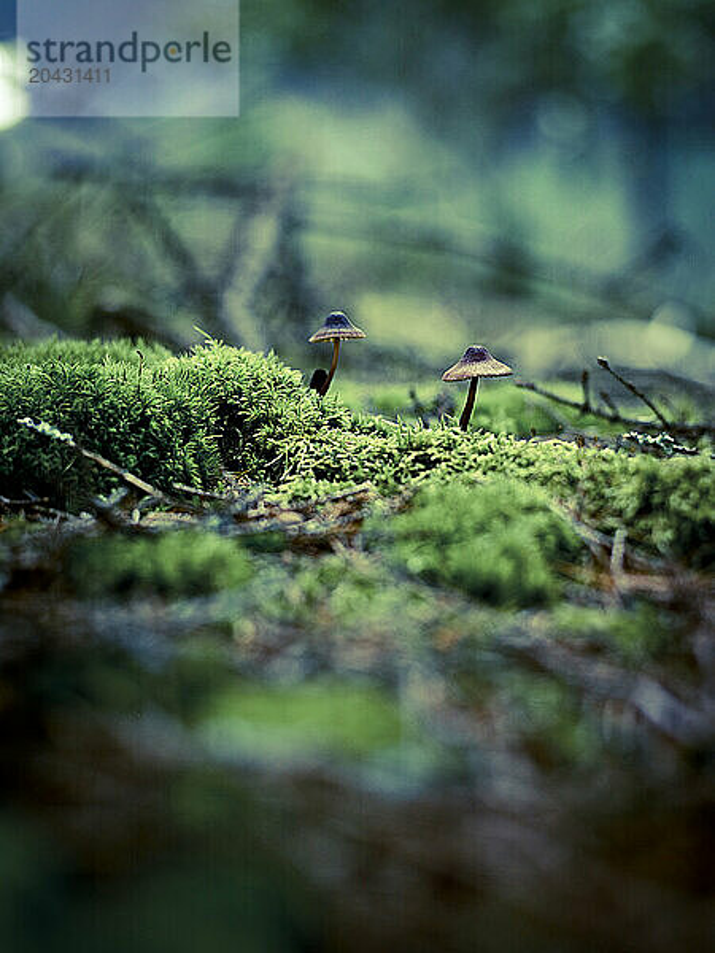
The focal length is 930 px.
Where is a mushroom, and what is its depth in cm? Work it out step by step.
Location: (474, 375)
Endpoints: (459, 424), (485, 348)
Apparent size = √((485 - 459)² + (424 - 348)²) = 80 px
Real size ≈ 3.9 cm
Depth = focal length · real size / apparent size = 930 · 3.9 / 80 = 45.3 cm
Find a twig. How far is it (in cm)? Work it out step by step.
Location: (92, 456)
Endpoints: (18, 418), (166, 499)
Apparent size = √((166 - 18)² + (499 - 418)²) = 169 px
Real size ≈ 6.1 cm
Depth = focal length · real size / apparent size = 930 · 6.1 / 169 = 33.6 cm
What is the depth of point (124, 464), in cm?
36.7
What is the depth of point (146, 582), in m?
0.282
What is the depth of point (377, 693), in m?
0.240
